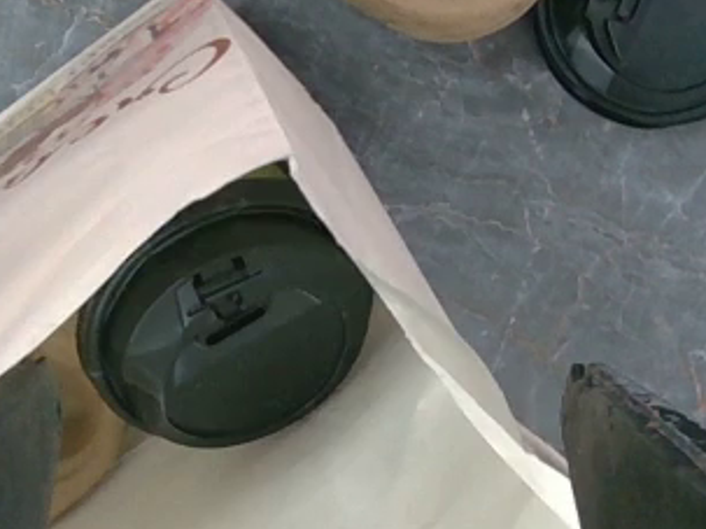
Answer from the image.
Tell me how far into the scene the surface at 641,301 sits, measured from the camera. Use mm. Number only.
398
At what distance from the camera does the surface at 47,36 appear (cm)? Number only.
42
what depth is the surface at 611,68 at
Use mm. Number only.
382
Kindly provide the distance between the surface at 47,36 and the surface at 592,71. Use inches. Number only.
9
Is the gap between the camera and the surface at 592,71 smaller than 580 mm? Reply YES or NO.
YES
